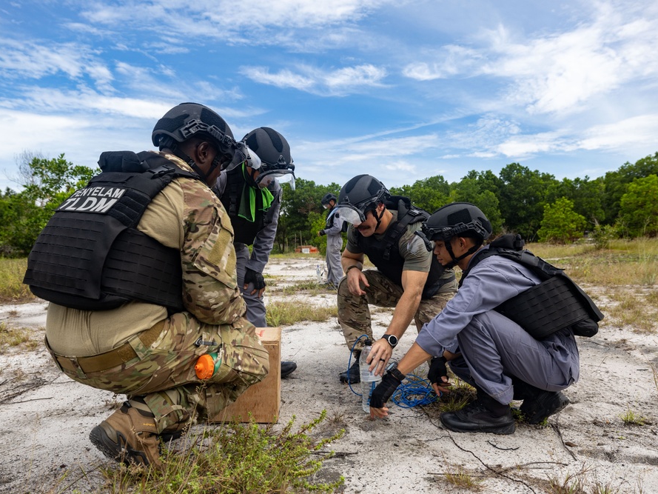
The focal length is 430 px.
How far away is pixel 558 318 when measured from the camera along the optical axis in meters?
2.67

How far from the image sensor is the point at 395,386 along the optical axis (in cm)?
274

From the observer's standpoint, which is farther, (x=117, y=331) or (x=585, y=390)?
(x=585, y=390)

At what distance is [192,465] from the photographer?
2034 millimetres

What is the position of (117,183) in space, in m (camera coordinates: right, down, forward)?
(-1.06, -0.32, 2.11)

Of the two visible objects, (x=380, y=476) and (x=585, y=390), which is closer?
(x=380, y=476)

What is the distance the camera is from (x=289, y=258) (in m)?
23.9

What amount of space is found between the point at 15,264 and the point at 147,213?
1395 cm

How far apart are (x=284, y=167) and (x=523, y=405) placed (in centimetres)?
260

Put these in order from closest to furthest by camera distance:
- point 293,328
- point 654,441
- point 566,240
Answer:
1. point 654,441
2. point 293,328
3. point 566,240

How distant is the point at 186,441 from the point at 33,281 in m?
1.15

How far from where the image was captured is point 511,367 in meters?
2.77

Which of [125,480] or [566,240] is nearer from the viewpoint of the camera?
[125,480]

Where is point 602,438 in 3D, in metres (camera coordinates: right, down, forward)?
(1.69, 1.19, 2.69)

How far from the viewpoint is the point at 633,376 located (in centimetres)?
378

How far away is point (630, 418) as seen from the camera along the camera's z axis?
9.51 feet

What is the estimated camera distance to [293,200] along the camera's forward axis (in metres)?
52.6

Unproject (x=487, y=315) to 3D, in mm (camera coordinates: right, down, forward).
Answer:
(996, 433, 2712)

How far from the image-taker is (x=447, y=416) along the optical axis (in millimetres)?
2954

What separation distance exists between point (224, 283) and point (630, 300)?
6.46 meters

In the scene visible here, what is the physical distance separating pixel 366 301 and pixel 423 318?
55 centimetres

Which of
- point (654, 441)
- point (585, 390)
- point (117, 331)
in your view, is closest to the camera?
point (117, 331)

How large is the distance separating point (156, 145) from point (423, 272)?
227 cm
